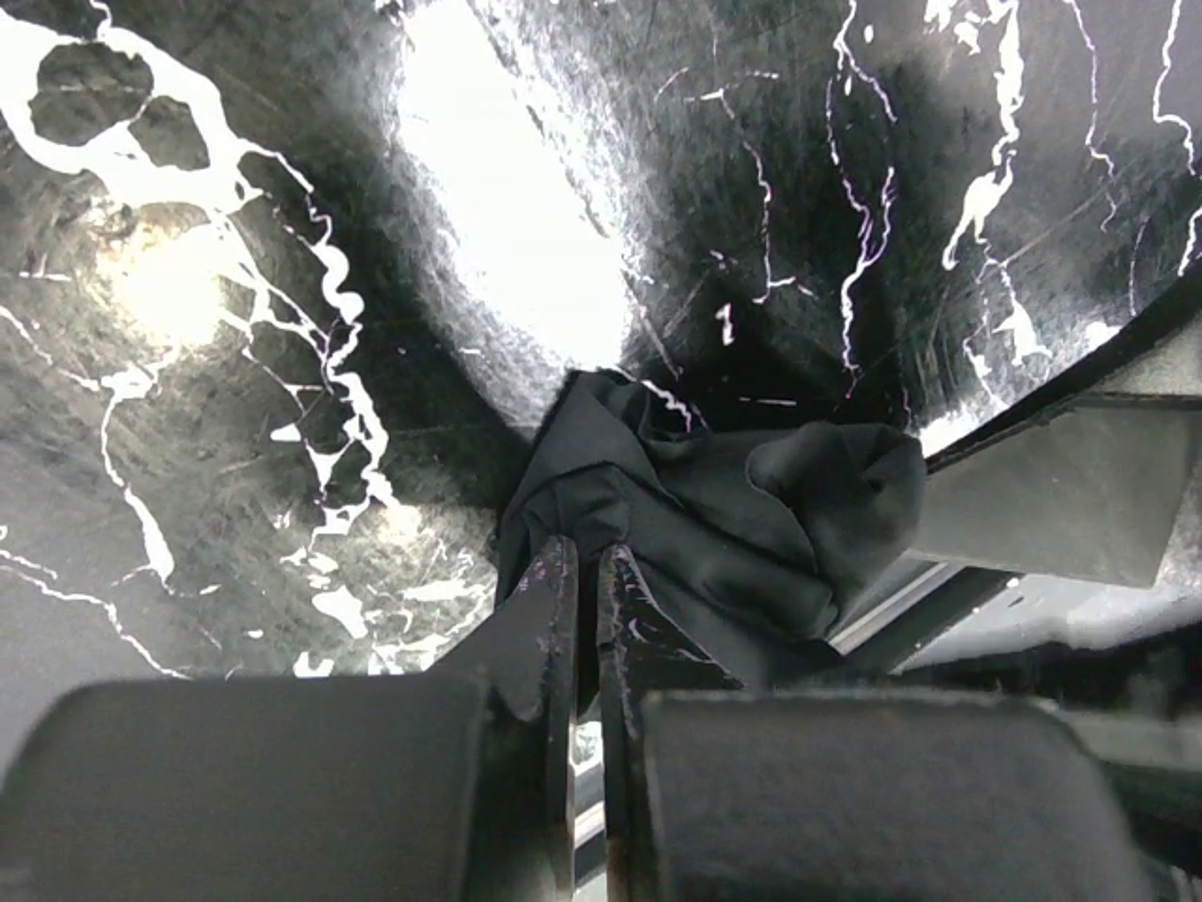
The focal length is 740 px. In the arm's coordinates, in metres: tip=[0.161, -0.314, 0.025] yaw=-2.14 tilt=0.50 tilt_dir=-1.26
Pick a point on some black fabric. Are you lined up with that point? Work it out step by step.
Black fabric: at (754, 530)
Spot straight below the gripper: (594, 552)
Error right in the image ≈ 0.038 m
Error up in the image ≈ -0.004 m
Image right, in the arm's axes = (cos(yaw), sin(yaw)) = (cos(-2.14), sin(-2.14)) = (-0.539, -0.842)
Image up, in the arm's axes = (-sin(yaw), cos(yaw)) = (0.842, -0.539)
Move = error right · image right + error up · image up = 0.038 · (-0.539, -0.842) + (-0.004) · (0.842, -0.539) = (-0.024, -0.030) m
New position = tip + move = (0.161, -0.314) + (-0.024, -0.030) = (0.137, -0.344) m
Length of the move = √((-0.024)² + (-0.030)²) = 0.038 m
Lined up (within 0.02 m)? 0.038 ≥ 0.02, so no
